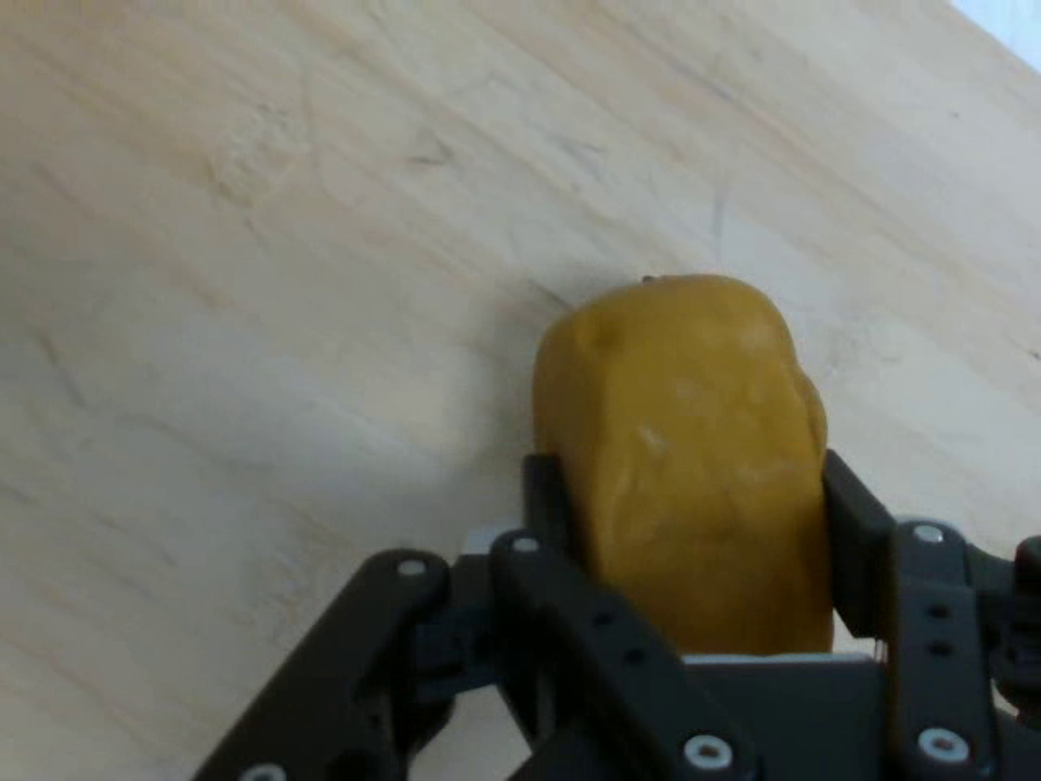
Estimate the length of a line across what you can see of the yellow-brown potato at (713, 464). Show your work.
Real span ≈ 4.5 cm
Edges: (565, 470), (822, 461)
Span in pixels = √((822 − 565)² + (470 − 461)²) = 257 px
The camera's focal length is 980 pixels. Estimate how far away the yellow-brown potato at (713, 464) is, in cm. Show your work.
Distance = focal length × real span ÷ span in pixels = 980 × 4.5 ÷ 257 = 17.2 cm
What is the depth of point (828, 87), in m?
0.264
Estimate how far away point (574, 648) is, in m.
0.113
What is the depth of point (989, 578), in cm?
14.5
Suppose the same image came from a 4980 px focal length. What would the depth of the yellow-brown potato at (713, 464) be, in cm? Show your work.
Distance = focal length × real span ÷ span in pixels = 4980 × 4.5 ÷ 257 = 87.2 cm
